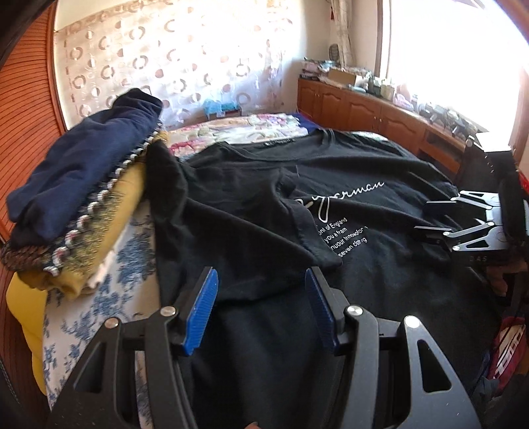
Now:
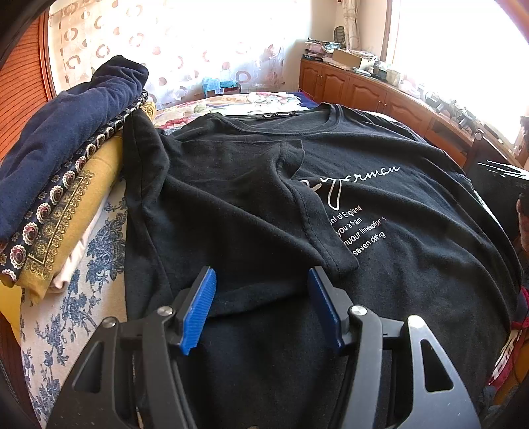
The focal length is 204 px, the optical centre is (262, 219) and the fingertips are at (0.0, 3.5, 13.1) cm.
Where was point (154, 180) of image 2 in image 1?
[178, 201]
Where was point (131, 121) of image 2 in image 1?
[153, 150]
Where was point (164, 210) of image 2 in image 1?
[187, 225]
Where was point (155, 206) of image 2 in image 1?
[179, 222]
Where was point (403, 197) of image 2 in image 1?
[385, 208]
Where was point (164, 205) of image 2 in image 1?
[186, 221]
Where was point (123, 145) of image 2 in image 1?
[147, 170]
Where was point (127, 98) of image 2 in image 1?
[147, 129]
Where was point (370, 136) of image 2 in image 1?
[358, 157]
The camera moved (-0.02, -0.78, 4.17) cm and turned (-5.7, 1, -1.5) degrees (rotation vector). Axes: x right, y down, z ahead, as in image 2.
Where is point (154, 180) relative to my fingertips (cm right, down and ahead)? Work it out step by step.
In image 1: (178, 201)
Lens distortion: too large to triangulate
Depth: about 15.2 cm
Right of the camera: about -9.1 cm
Down from the camera: about -3.3 cm
From the fingertips = (right, down, depth) - fingertips = (-9.1, -3.3, 15.2) - (0.0, 3.5, 13.1) = (-9.1, -6.8, 2.1) cm
Between the fingers? no
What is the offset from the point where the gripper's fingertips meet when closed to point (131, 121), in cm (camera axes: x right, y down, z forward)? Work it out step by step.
In image 1: (153, 150)
Lens distortion: too large to triangulate
Depth: about 16.3 cm
Right of the camera: about -13.9 cm
Down from the camera: about -10.3 cm
From the fingertips = (right, down, depth) - fingertips = (-13.9, -10.3, 16.3) - (0.0, 3.5, 13.1) = (-13.9, -13.8, 3.2) cm
Between the fingers? no
